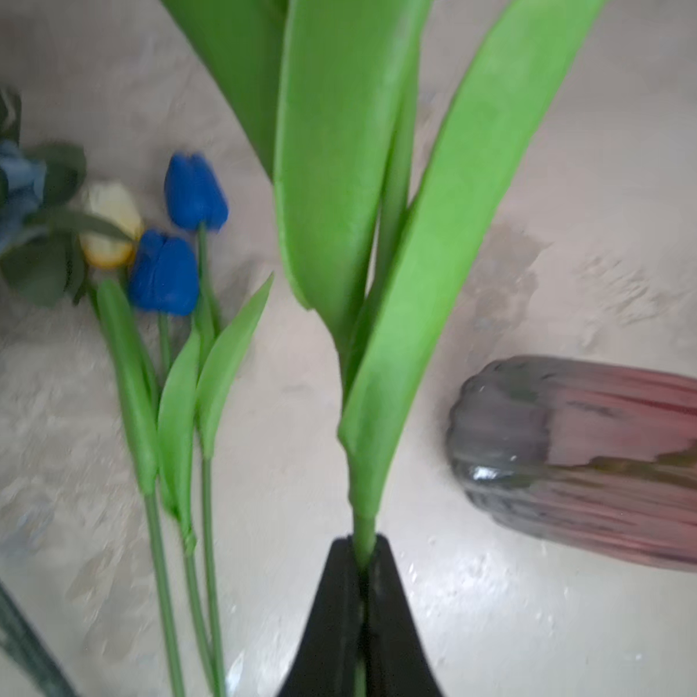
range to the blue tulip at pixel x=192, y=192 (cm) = 22
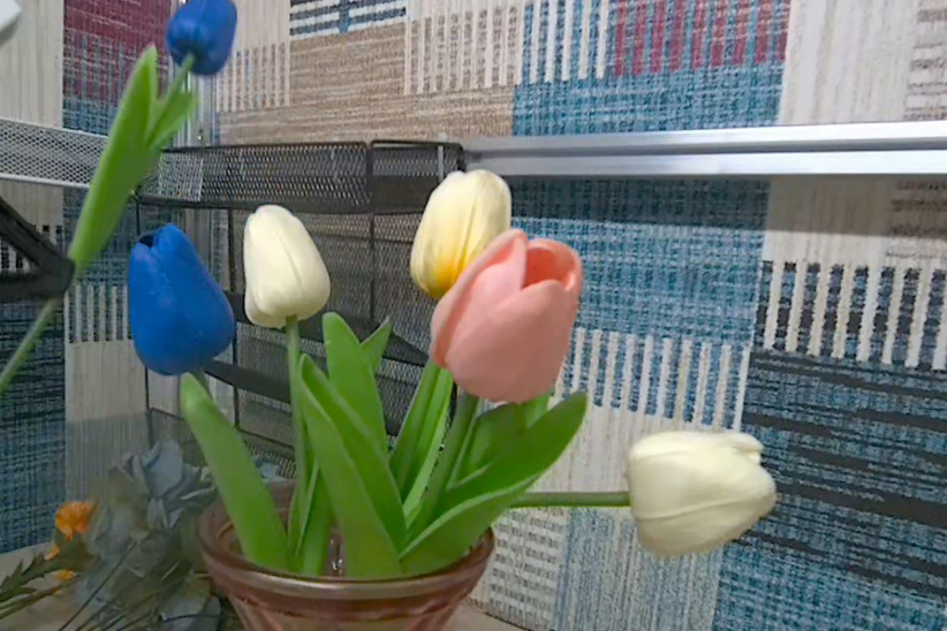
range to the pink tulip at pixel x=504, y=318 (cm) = 18
